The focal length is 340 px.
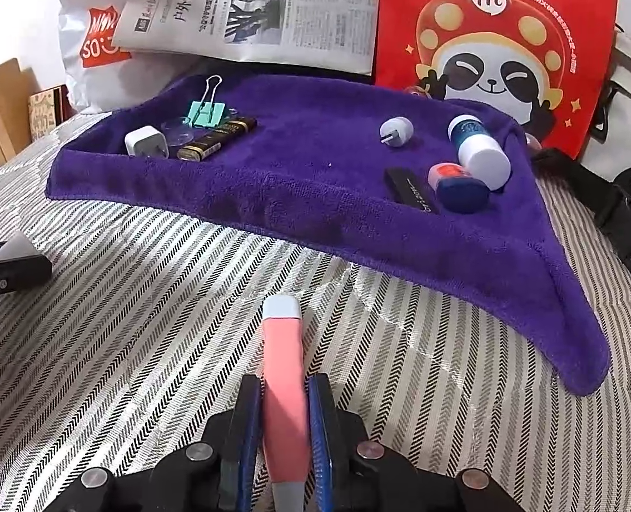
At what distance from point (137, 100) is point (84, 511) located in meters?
0.465

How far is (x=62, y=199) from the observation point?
222 mm

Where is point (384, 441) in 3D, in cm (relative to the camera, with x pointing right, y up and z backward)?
(2.6, -6.5, -10.8)

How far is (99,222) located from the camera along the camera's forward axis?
0.198 metres

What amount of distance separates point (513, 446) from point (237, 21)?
0.411m

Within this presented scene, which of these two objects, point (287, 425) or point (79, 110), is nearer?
point (287, 425)

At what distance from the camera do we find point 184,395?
0.385 feet

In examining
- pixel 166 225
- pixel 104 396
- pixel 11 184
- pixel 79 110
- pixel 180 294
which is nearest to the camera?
pixel 104 396

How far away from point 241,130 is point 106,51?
0.233 meters

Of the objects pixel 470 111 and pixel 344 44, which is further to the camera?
pixel 344 44

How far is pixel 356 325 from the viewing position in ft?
0.480

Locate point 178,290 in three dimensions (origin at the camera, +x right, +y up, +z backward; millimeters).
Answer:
(-66, -16, -157)

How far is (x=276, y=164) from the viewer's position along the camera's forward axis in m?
0.239

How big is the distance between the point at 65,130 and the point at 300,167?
374 mm

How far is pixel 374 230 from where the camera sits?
15.3 centimetres

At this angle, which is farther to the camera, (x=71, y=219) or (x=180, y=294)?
(x=71, y=219)

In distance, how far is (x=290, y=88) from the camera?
0.321 meters

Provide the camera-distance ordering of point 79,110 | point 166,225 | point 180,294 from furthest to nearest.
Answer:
point 79,110
point 166,225
point 180,294

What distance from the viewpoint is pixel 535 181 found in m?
0.192

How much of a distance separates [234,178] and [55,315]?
0.394 feet

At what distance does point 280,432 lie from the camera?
0.098m

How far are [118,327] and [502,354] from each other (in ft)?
0.585

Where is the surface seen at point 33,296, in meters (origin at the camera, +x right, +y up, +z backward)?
(-0.163, -0.018, -0.148)
